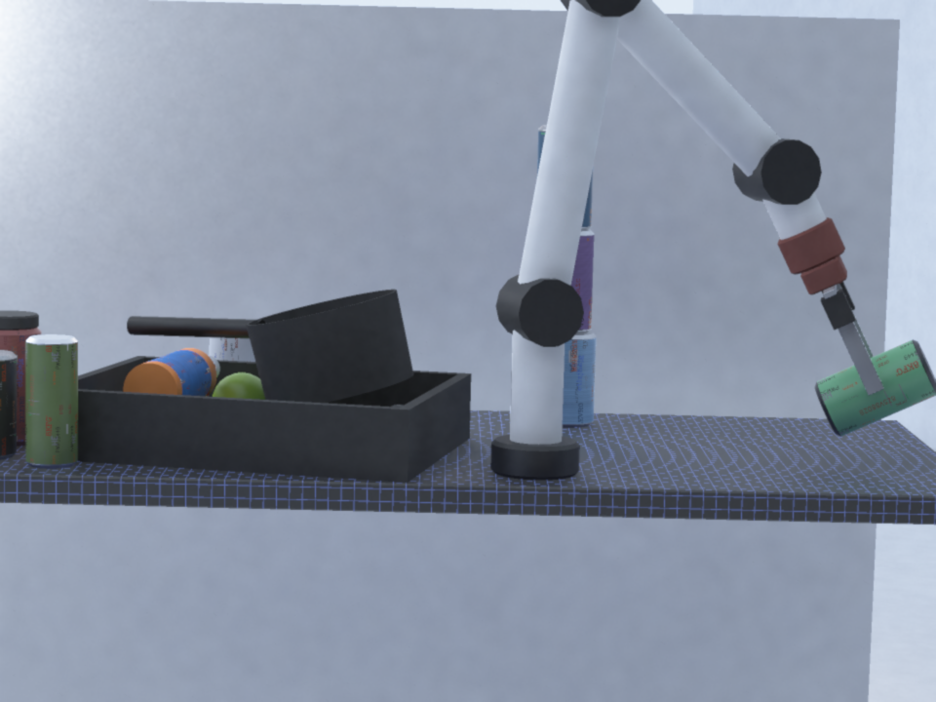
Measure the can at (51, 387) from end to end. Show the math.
True size ≈ 13.8 cm
Endpoints: (51, 334), (51, 468)
Size in pixels = 468 - 334 = 134 px
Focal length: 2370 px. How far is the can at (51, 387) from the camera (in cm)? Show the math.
Distance from the camera = focal length * true size / size in pixels = 2370 * 13.8 / 134 = 244.1 cm
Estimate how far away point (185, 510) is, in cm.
310.4
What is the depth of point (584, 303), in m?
2.80
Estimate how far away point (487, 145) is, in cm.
304.9
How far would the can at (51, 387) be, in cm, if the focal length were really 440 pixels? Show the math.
Distance from the camera = focal length * true size / size in pixels = 440 * 13.8 / 134 = 45.3 cm
